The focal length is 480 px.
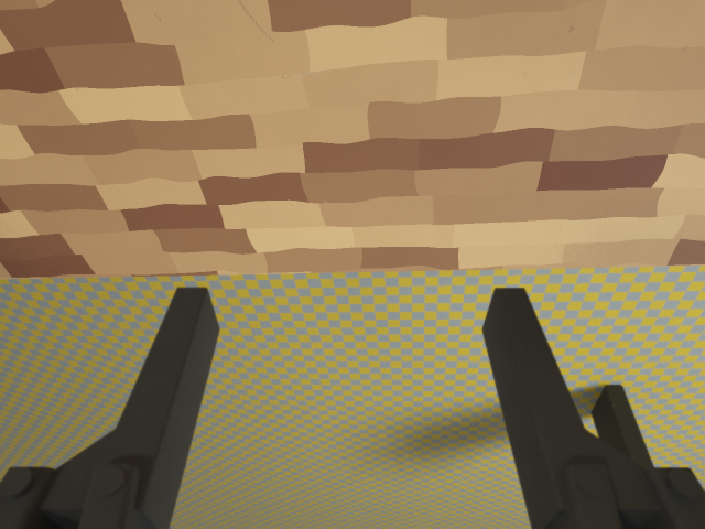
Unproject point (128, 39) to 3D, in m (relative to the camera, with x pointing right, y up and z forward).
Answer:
(-0.091, 0.092, 0.194)

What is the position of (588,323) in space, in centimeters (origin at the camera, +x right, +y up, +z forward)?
(68.0, -17.0, 137.1)

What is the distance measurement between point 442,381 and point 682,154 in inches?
58.85

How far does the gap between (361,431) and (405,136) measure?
6.072 feet

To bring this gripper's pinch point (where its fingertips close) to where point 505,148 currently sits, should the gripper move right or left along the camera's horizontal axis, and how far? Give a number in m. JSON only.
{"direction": "right", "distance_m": 0.070}

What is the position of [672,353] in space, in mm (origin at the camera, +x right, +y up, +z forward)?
(967, -268, 1440)

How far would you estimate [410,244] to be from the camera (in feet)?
0.86

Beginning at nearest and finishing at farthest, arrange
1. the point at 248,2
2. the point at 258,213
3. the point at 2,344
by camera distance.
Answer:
the point at 248,2 → the point at 258,213 → the point at 2,344

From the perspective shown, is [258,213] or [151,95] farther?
[258,213]

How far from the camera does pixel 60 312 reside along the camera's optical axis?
1498mm

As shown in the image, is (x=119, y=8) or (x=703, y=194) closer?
(x=119, y=8)

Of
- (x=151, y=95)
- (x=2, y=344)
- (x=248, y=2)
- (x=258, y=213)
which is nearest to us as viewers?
(x=248, y=2)

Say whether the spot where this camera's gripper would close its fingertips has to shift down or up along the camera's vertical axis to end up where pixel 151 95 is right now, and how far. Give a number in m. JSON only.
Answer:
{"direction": "up", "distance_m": 0.086}

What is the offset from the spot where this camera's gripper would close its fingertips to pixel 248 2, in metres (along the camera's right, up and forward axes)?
(-0.039, 0.111, 0.064)

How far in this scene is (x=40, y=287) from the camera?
1.42 metres

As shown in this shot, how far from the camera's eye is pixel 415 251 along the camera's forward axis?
0.27m

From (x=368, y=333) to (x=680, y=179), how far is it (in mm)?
1277

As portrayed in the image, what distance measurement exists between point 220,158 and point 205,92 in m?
0.03

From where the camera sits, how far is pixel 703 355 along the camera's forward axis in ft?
4.72

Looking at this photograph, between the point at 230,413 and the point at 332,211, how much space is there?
1.81 m

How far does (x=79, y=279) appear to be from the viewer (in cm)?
138.2

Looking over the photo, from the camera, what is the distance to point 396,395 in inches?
67.27

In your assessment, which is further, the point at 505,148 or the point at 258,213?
the point at 258,213

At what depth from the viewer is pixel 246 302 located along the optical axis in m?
1.41

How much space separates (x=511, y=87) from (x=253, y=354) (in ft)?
4.90

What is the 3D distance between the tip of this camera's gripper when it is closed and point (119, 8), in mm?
159

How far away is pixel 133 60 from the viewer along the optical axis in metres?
0.20
